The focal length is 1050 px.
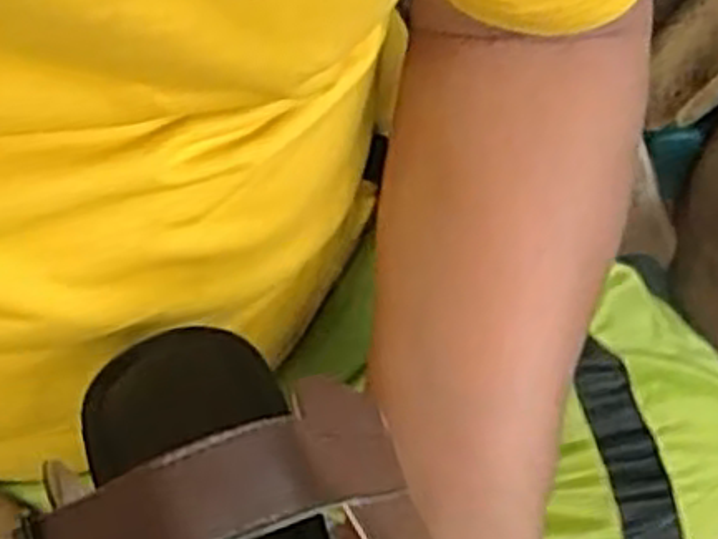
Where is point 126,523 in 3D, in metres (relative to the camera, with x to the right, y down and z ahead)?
(-0.048, 0.053, 0.213)

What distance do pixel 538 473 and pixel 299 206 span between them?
12.4cm

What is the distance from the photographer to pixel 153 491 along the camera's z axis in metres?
0.208

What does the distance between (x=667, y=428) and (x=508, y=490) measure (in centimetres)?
19.5

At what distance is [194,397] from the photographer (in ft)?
1.027

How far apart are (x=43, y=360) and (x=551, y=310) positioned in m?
0.173

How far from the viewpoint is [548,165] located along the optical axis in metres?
0.371

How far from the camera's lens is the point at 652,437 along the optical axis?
1.693 ft

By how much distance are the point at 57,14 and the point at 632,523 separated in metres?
0.386

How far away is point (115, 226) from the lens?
1.083ft

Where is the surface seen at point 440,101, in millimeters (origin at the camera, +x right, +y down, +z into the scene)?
(30, -62, 398)

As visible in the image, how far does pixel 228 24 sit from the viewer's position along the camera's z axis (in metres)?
0.269

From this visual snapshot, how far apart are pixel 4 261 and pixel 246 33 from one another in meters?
0.110

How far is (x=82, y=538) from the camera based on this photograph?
8.73 inches

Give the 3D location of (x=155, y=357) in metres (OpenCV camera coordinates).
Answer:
(-0.063, 0.027, 0.321)

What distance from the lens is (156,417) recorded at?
313 millimetres

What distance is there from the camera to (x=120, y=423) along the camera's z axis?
1.031ft
